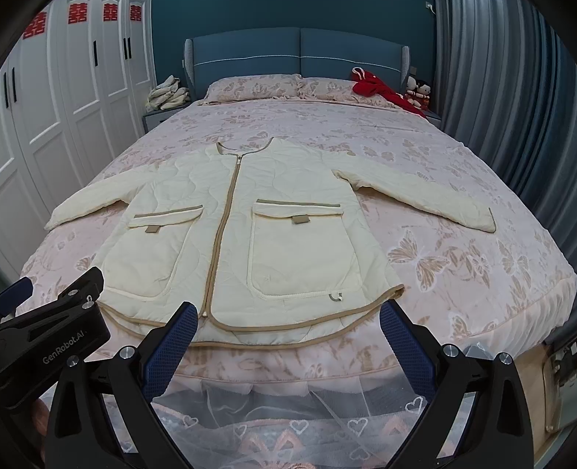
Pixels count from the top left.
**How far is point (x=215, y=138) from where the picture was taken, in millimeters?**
Approx. 775 mm

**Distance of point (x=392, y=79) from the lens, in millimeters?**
Approx. 1486 mm

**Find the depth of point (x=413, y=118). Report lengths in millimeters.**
Approx. 1225 mm

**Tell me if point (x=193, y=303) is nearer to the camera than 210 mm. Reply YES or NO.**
NO

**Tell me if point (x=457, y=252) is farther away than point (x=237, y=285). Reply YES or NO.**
YES

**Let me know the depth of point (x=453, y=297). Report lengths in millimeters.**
Approx. 283 mm

